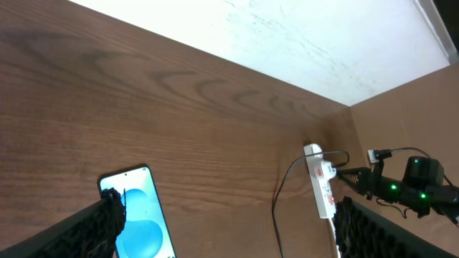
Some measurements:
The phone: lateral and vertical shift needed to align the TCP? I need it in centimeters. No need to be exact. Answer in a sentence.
The in-plane displacement between the gripper axis and the phone amounts to 12cm left and 22cm down.

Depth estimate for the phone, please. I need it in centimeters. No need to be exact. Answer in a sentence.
The distance from the camera to the phone is 33cm.

